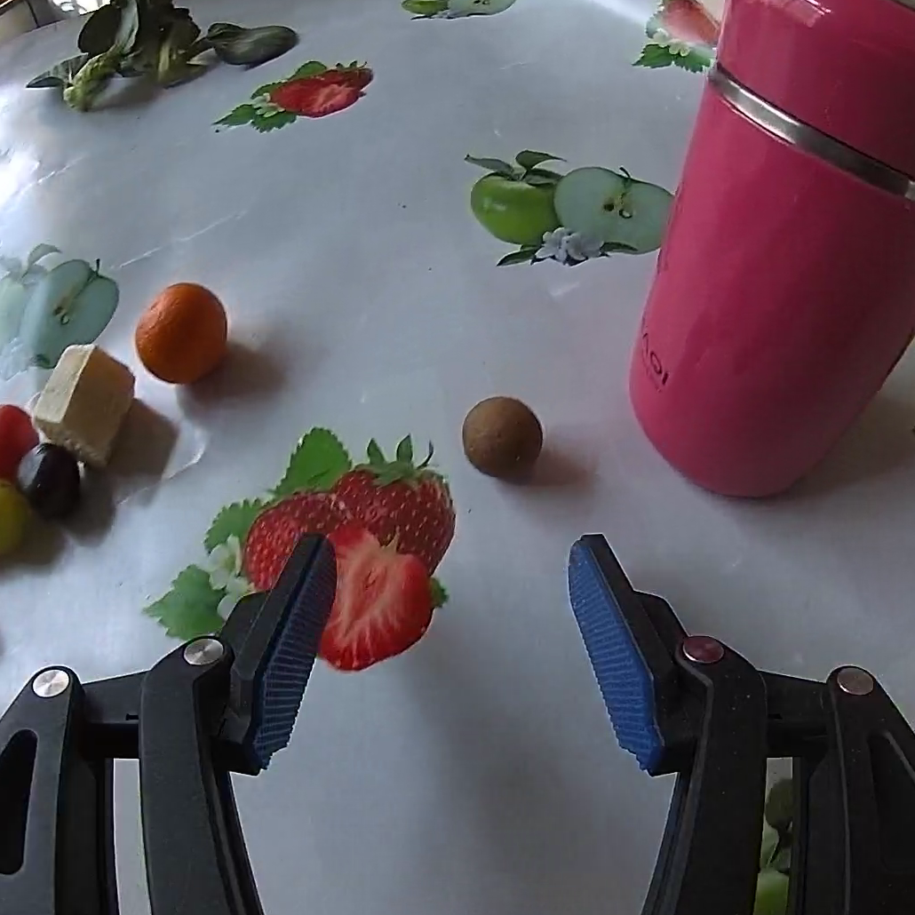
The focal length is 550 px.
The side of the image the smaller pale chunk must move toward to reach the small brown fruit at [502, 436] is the right.
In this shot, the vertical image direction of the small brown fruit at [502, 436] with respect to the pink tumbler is down.
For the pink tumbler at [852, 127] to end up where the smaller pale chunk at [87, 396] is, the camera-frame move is 19 centimeters left, 4 centimeters down and 9 centimeters forward.
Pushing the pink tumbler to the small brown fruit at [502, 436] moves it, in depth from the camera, farther
